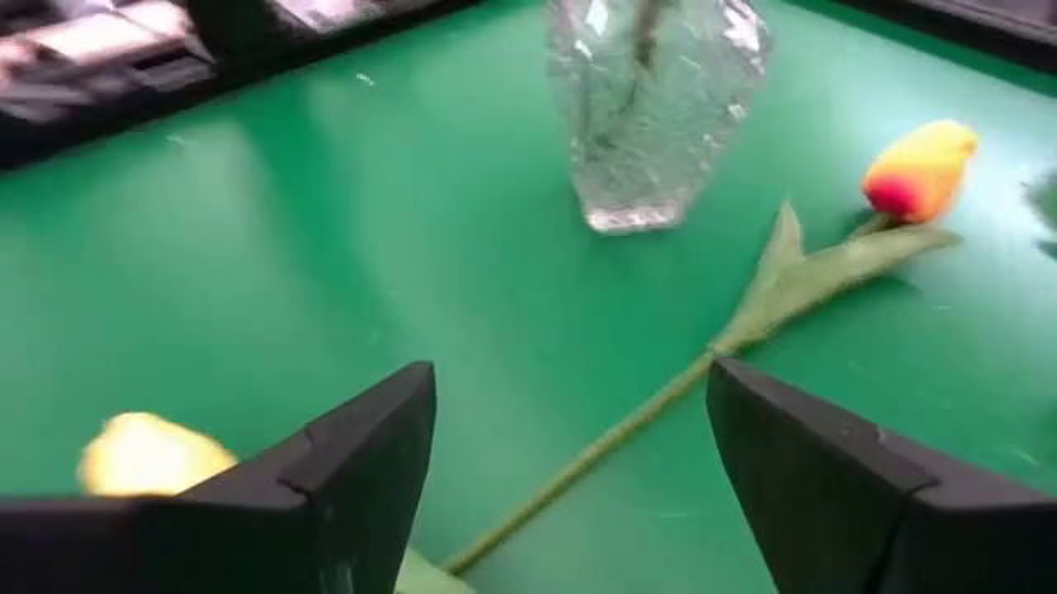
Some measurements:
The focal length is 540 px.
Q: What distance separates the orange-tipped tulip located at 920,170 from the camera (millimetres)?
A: 217mm
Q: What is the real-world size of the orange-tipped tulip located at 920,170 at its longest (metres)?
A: 0.046m
